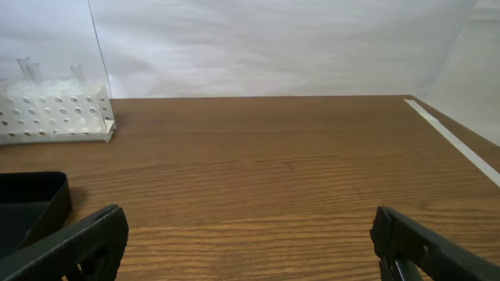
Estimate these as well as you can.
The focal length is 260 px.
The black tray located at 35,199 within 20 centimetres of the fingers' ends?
no
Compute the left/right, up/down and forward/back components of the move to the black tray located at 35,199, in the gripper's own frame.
left 26.9 centimetres, down 13.8 centimetres, forward 16.6 centimetres
